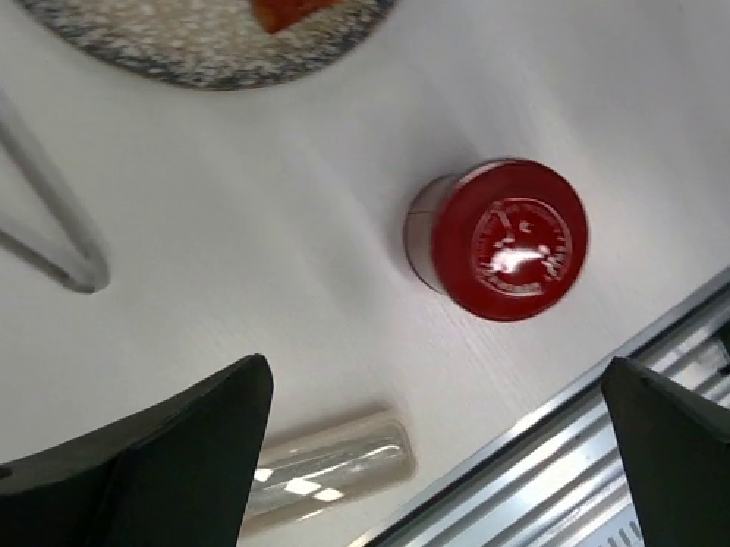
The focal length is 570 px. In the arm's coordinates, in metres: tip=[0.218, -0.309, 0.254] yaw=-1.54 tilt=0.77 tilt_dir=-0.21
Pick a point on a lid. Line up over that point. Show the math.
Lid: at (510, 229)
Going straight down, the gripper lands at: (364, 285)
Offset right in the picture ≈ 0.061 m
Offset up in the picture ≈ 0.038 m
Picture right, in the arm's axes = (cos(yaw), sin(yaw)) = (cos(-1.54), sin(-1.54)) = (0.031, -1.000)
Picture up, in the arm's axes = (-sin(yaw), cos(yaw)) = (1.000, 0.031)
Move = offset right × picture right + offset up × picture up = 0.061 × (0.031, -1.000) + 0.038 × (1.000, 0.031) = (0.040, -0.060) m
Goal = tip + move = (0.218, -0.309) + (0.040, -0.060) = (0.258, -0.369) m
Length of the move = √(0.040² + (-0.060)²) = 0.072 m
Already lined up (within 0.02 m)? 0.072 ≥ 0.02, so no
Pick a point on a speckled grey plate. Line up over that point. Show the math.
Speckled grey plate: at (161, 9)
Going straight down, the gripper lands at: (364, 285)
Offset right in the picture ≈ -0.118 m
Offset up in the picture ≈ 0.165 m
Picture right, in the arm's axes = (cos(yaw), sin(yaw)) = (cos(-1.54), sin(-1.54)) = (0.031, -1.000)
Picture up, in the arm's axes = (-sin(yaw), cos(yaw)) = (1.000, 0.031)
Move = offset right × picture right + offset up × picture up = -0.118 × (0.031, -1.000) + 0.165 × (1.000, 0.031) = (0.161, 0.123) m
Goal = tip + move = (0.218, -0.309) + (0.161, 0.123) = (0.379, -0.186) m
Length of the move = √(0.161² + 0.123²) = 0.203 m
Already lined up (within 0.02 m)? 0.203 ≥ 0.02, so no
